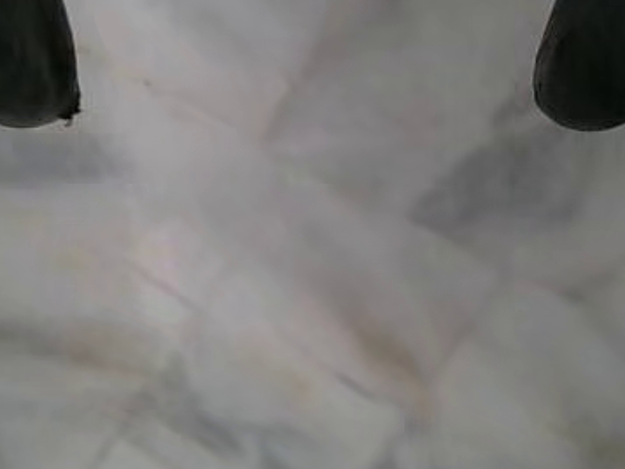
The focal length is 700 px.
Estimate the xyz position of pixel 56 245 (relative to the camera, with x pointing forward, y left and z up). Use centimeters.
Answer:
(71.8, 26.3, -1.1)

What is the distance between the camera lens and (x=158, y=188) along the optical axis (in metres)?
0.70

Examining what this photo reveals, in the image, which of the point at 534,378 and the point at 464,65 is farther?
the point at 534,378

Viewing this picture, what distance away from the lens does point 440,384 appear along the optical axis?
0.83 meters

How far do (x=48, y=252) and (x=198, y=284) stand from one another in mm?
158

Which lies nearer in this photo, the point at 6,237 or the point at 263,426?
the point at 6,237

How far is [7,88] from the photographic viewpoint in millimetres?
81

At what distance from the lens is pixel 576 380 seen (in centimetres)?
85.7

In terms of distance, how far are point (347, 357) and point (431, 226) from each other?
0.18 m

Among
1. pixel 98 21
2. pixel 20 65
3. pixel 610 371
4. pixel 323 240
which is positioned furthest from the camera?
pixel 610 371

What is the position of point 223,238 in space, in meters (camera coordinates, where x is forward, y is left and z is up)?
(0.729, 0.092, -0.004)

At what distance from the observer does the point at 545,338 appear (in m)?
0.83

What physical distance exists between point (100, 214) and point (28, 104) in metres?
0.64

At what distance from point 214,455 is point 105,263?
0.27 meters

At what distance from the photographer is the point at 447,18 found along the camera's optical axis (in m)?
0.66

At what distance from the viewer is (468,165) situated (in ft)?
2.38

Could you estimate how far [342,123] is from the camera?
2.271 feet

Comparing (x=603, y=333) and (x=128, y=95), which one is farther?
(x=603, y=333)

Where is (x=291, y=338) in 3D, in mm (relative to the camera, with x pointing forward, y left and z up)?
(783, 23, -113)

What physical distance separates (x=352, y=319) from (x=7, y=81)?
71.6cm

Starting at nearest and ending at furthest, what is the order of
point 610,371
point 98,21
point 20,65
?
point 20,65 → point 98,21 → point 610,371

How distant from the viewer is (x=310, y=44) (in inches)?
25.99

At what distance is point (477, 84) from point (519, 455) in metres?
0.46
